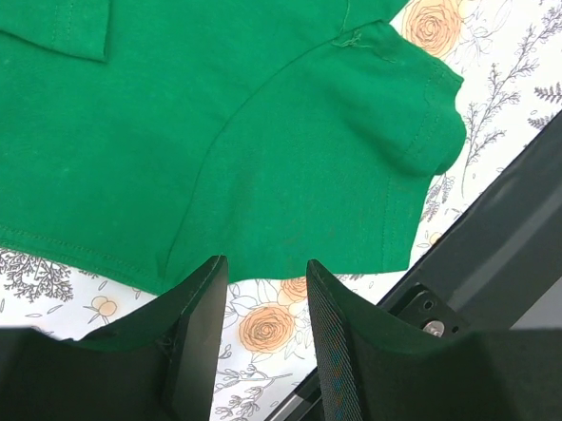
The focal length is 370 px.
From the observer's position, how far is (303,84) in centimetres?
20.9

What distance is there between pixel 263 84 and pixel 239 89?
0.046 ft

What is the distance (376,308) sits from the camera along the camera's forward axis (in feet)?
0.31

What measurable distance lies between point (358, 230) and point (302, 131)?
76mm

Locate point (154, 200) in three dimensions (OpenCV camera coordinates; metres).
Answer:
(-0.071, -0.005, 0.206)

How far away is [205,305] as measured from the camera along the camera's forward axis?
0.10 m

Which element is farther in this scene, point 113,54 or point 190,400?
point 113,54

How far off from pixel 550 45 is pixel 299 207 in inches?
7.66

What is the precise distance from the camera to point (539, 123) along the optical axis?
264 millimetres

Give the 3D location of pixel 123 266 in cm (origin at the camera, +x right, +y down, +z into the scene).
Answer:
(-9.1, 3.2, 20.9)

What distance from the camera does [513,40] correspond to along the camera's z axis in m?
0.24

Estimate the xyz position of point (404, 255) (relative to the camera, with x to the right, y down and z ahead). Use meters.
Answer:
(0.087, 0.032, 0.264)

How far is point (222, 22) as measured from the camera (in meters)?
0.19

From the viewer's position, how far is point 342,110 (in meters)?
0.22

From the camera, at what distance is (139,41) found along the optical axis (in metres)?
0.18

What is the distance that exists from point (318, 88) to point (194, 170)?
83mm

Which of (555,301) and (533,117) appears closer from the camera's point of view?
(533,117)

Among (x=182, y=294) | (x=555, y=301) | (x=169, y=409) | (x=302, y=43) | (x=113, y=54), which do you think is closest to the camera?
(x=169, y=409)

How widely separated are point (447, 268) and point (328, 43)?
0.18 metres

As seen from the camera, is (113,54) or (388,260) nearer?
(113,54)

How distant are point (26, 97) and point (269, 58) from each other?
0.12m

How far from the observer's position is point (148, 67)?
0.608 ft

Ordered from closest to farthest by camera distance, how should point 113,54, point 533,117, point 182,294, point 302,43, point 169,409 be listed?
1. point 169,409
2. point 182,294
3. point 113,54
4. point 302,43
5. point 533,117
